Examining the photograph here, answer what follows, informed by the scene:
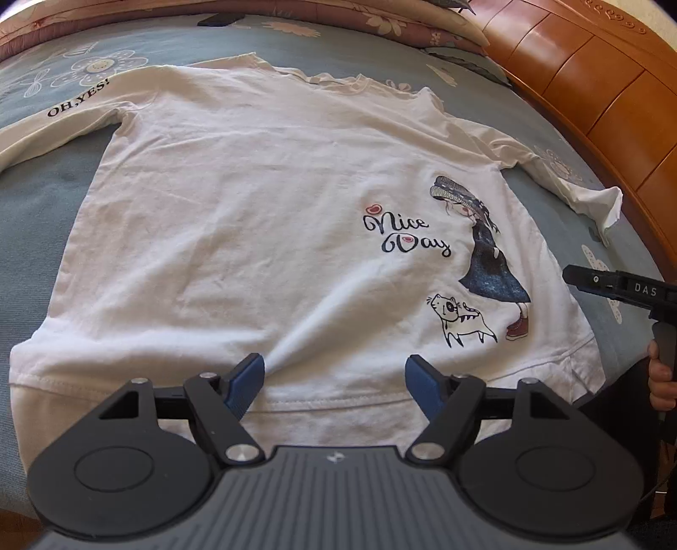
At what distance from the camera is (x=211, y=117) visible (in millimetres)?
272

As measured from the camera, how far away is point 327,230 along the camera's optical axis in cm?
22.8

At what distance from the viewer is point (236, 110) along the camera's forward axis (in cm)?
29.0

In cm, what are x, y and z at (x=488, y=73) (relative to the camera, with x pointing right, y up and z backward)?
(58.8, 81.2, -90.4)

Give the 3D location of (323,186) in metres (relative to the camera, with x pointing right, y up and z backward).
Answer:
(-0.010, 0.082, -0.254)

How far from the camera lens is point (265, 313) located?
0.598 feet

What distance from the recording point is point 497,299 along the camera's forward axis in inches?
9.48

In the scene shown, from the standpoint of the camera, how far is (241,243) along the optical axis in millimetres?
202

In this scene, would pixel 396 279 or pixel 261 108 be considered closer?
pixel 396 279

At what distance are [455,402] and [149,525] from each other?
0.082 metres

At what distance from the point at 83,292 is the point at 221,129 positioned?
7.73 inches

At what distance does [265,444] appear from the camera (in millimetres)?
146

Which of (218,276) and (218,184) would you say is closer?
(218,276)

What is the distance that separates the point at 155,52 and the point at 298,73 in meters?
0.270

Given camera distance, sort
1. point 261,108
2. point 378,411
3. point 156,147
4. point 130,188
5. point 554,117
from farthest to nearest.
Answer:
point 554,117 → point 261,108 → point 156,147 → point 130,188 → point 378,411

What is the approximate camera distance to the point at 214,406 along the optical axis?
79 millimetres

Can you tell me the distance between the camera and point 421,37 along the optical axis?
812mm

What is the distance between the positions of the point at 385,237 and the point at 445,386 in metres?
0.155

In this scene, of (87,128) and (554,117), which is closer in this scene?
(87,128)

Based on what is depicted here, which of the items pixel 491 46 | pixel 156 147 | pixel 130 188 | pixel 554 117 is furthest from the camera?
pixel 491 46

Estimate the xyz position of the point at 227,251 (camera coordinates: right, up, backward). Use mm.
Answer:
(-70, 21, -195)

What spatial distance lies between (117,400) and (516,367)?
251 mm

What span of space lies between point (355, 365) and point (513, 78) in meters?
1.357
